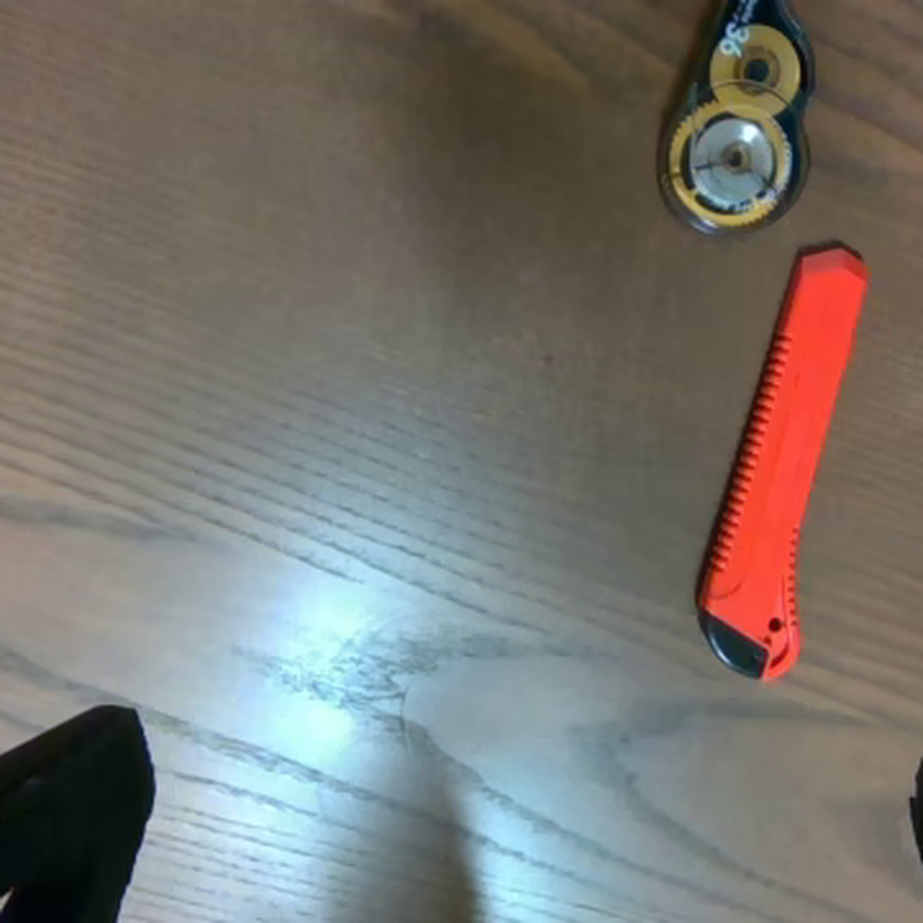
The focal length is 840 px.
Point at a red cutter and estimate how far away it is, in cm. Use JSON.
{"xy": [747, 588], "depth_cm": 28.3}
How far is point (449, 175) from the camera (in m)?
0.27
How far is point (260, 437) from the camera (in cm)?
28.0
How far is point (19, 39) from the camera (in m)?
0.26
